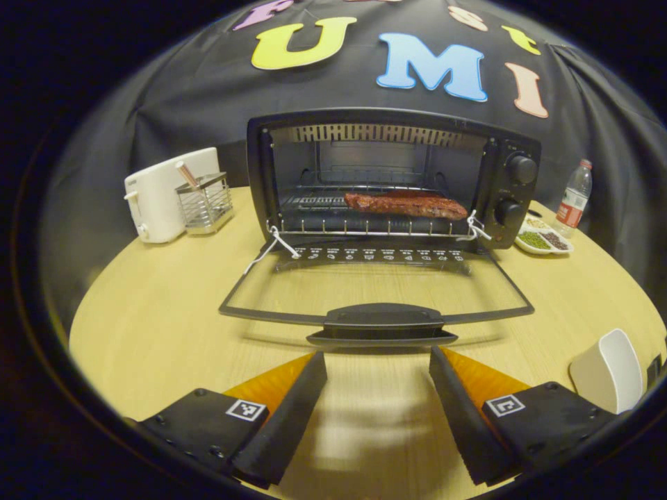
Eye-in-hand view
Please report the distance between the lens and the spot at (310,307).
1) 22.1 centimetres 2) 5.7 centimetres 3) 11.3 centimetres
1)
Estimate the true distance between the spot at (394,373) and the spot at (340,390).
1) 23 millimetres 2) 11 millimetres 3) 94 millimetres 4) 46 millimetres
4)
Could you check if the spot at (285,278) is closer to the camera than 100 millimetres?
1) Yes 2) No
2)
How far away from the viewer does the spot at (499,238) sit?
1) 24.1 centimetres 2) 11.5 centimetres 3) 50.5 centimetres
1)
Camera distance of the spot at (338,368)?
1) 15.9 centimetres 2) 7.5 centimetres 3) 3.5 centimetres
1)
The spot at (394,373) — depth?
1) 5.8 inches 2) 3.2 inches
1)
